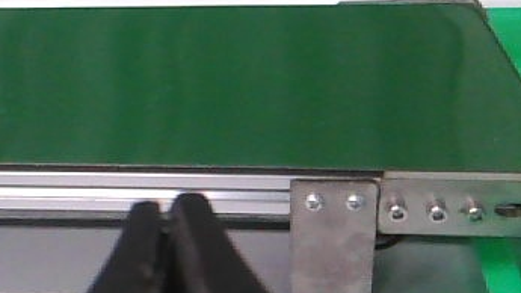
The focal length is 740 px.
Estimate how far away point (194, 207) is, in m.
0.108
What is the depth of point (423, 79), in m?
0.350
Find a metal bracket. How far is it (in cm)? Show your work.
Location: (334, 212)
Endpoints: (292, 243), (373, 243)
Apparent size = 373 - 292 = 81 px
Physical size ≈ 3.3 cm
Distance from the camera = focal length · physical size / apparent size = 740 · 3.3 / 81 = 30.1 cm
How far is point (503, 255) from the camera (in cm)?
29.8
